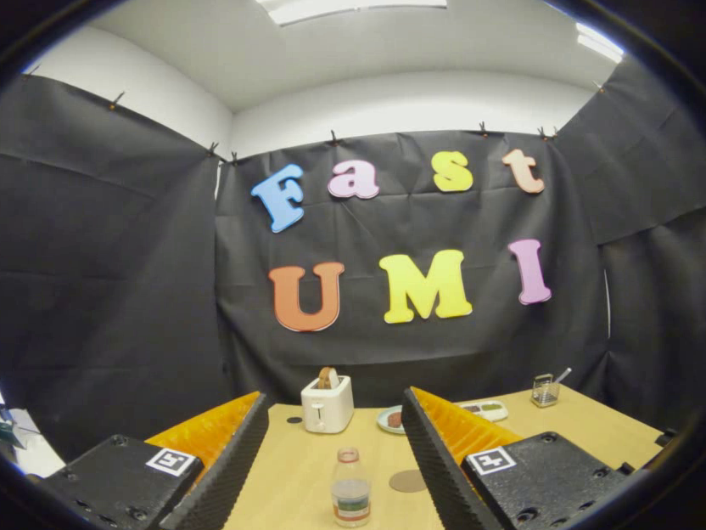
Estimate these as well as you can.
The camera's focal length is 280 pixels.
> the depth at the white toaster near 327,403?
69 cm.
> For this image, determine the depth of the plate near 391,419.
73 cm.
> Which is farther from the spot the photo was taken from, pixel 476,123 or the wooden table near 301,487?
Pixel 476,123.
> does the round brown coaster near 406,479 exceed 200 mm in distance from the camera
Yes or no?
Yes.
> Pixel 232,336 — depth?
110 cm.
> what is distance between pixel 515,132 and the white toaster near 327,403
182 cm.
